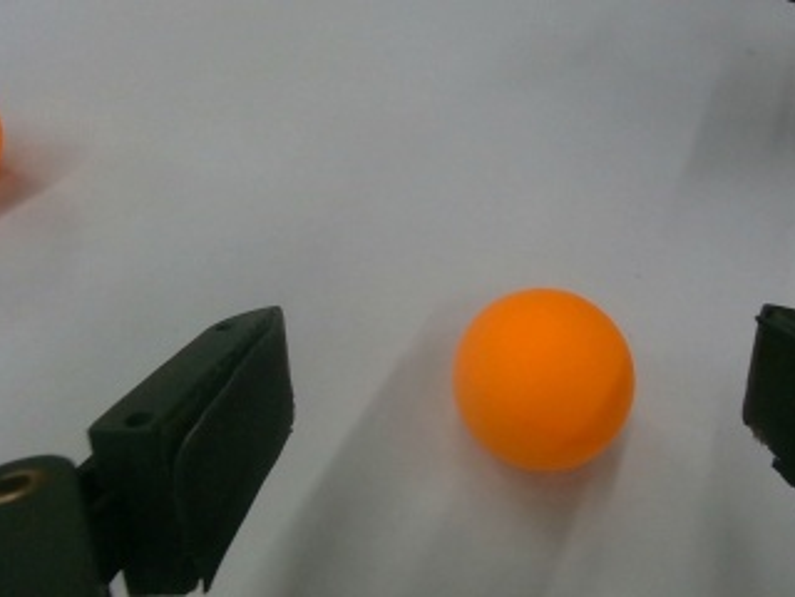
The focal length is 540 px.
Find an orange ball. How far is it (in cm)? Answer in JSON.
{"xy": [545, 366], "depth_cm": 10.6}
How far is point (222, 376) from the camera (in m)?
0.071
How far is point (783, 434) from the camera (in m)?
0.083
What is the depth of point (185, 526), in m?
0.061
